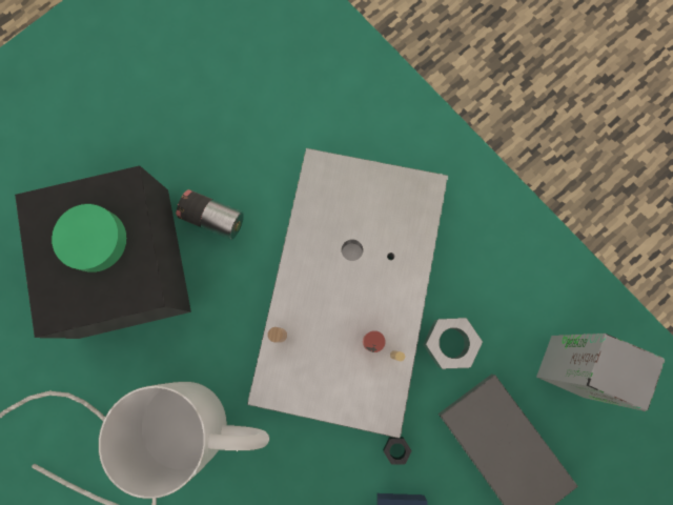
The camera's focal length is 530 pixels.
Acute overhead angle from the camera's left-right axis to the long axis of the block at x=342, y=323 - 78°
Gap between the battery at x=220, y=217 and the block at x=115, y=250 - 7 millimeters
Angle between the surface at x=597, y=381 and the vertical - 89°
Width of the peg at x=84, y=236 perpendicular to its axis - 48 millimeters
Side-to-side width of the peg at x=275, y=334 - 11 millimeters
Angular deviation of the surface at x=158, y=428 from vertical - 90°
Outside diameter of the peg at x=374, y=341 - 15 millimeters
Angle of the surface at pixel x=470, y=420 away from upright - 90°
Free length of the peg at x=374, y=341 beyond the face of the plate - 40 millimeters
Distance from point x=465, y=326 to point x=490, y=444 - 93 millimeters
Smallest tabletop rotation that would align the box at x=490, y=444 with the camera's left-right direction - 55°
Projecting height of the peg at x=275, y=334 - 30 millimeters
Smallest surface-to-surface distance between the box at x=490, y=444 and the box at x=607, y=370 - 28 millimeters
